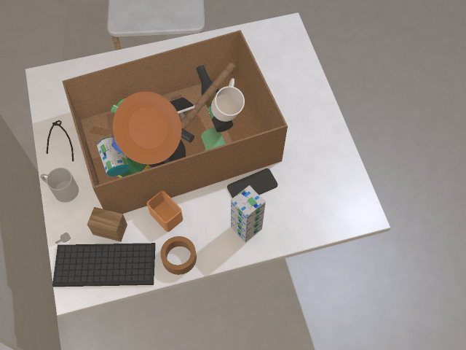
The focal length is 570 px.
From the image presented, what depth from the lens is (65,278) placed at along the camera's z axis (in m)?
1.69

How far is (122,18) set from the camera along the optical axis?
2.56 metres

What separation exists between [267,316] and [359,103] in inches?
47.34

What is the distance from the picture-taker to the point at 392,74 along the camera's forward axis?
299.3 centimetres

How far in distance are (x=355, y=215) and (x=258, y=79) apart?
539 mm

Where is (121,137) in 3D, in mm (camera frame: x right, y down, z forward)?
(-340, -115, 1733)

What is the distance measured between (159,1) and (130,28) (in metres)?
0.20

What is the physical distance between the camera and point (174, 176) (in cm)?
171.7

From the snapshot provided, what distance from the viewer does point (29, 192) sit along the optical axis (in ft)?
8.03

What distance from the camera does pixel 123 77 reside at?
1.86m

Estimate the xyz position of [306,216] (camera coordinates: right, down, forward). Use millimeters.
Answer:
(236, 134, 1807)

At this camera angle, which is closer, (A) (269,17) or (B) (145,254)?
(B) (145,254)

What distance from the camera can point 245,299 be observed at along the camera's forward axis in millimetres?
2438

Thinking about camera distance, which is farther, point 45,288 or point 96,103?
point 45,288

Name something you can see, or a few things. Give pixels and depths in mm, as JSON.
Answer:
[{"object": "plate", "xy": [147, 127], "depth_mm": 1719}, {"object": "mug", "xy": [228, 103], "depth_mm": 1806}]

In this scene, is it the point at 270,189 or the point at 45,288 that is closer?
the point at 270,189

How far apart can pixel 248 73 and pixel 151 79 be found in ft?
1.09

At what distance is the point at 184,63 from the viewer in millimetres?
1913
